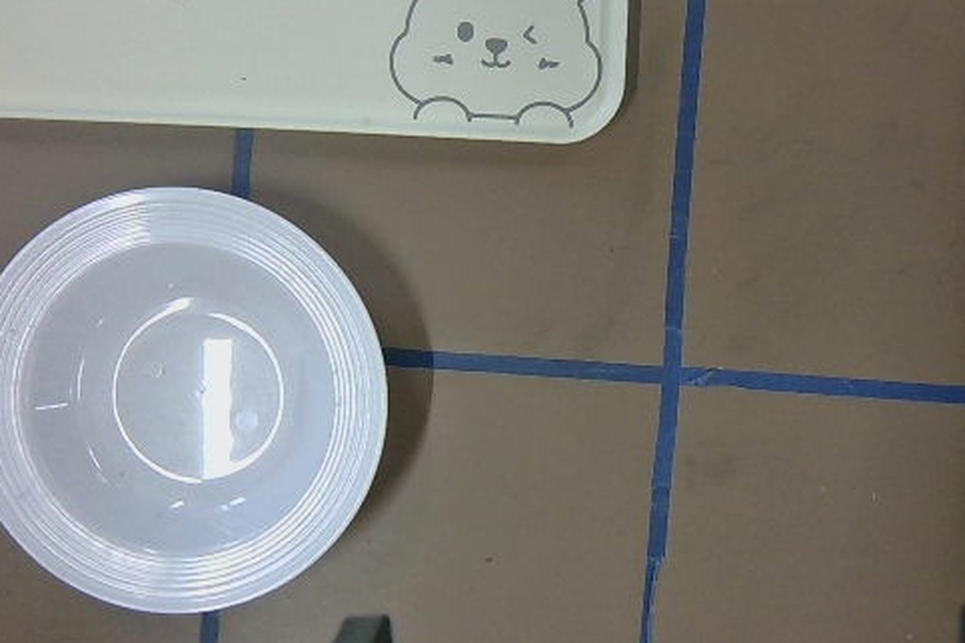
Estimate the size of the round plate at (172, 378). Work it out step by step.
True span ≈ 22.3 cm
Edges: (23, 249), (324, 550)
Span in pixels = √((324 − 23)² + (550 − 249)²) = 426 px
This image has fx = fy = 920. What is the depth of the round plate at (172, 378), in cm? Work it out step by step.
Distance from the camera = focal length × true span / span in pixels = 920 × 22.3 / 426 = 48.2 cm
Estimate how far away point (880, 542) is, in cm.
52.1
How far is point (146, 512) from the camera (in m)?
0.51
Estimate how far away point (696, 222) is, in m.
0.52
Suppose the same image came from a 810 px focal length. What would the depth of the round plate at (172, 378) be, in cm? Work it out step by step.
Distance from the camera = focal length × true span / span in pixels = 810 × 22.3 / 426 = 42.4 cm
